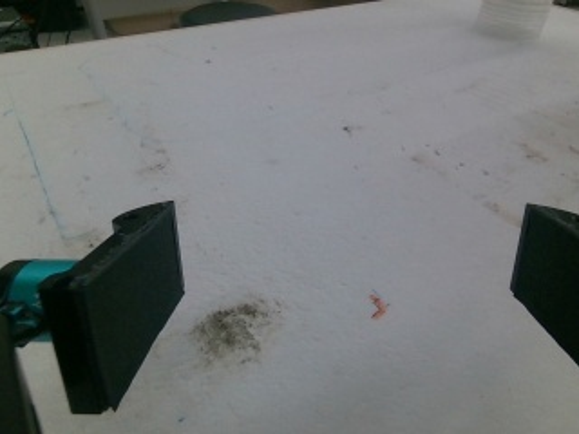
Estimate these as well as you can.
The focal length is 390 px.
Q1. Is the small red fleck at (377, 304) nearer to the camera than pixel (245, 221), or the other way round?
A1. small red fleck at (377, 304)

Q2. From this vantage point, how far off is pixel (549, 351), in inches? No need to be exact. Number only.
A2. 5

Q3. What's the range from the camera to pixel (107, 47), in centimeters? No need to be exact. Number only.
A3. 36

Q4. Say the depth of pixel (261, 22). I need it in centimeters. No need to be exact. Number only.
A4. 43

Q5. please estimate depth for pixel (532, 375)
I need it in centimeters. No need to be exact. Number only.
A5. 13

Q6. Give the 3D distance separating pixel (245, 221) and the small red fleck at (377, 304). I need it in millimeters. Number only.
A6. 72

